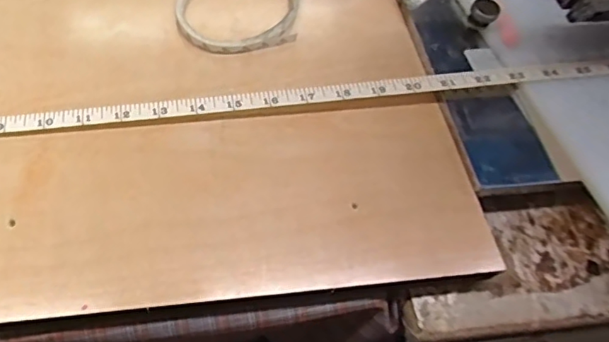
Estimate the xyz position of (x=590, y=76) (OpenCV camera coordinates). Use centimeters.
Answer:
(20.0, -7.0, 40.8)

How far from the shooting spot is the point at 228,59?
1.245ft

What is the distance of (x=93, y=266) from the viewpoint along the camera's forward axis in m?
0.30

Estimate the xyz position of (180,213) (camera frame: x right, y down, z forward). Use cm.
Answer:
(-7.8, 2.6, 32.0)

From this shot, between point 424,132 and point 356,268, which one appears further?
point 424,132

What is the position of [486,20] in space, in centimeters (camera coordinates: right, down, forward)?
(13.0, -11.2, 39.9)

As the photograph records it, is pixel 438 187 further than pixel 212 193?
Yes

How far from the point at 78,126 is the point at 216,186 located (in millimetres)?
100

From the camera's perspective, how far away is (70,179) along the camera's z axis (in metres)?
0.31

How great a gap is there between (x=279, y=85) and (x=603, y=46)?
9.55 inches

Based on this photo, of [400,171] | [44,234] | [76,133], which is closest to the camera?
[44,234]

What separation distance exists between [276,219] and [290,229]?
10 mm

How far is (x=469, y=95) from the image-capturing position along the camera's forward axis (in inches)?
15.69

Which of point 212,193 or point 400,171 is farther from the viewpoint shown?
point 400,171

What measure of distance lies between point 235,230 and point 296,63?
0.14m

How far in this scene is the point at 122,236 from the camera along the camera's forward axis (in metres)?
0.31

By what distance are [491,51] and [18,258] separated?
14.03 inches

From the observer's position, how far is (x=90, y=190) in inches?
12.34

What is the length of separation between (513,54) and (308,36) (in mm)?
150

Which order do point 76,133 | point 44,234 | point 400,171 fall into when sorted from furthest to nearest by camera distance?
point 400,171, point 76,133, point 44,234

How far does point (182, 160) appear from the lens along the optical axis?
0.34m

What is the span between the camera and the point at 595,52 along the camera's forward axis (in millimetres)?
418

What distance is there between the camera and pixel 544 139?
0.39 meters
